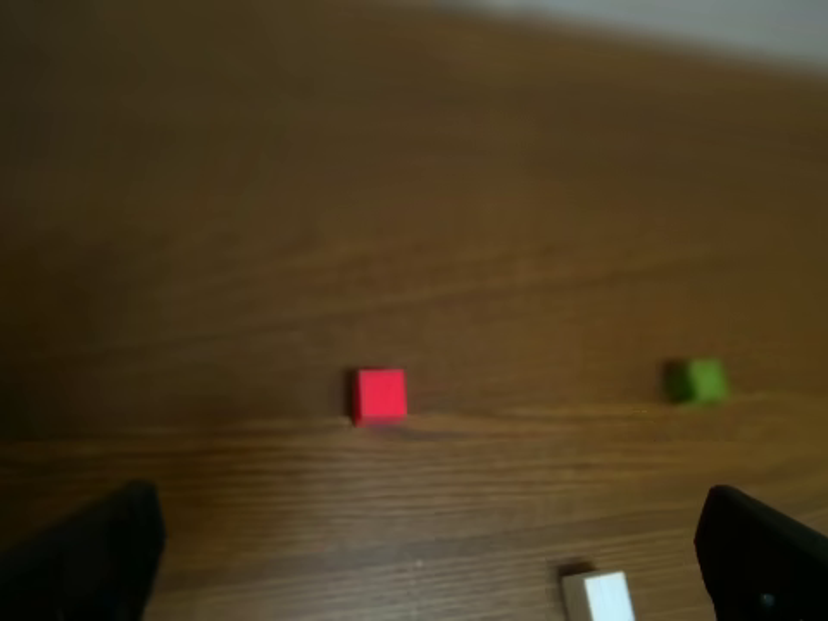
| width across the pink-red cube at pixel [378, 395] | 29 millimetres |
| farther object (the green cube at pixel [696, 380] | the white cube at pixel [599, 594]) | the green cube |
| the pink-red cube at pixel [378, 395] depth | 320 millimetres |
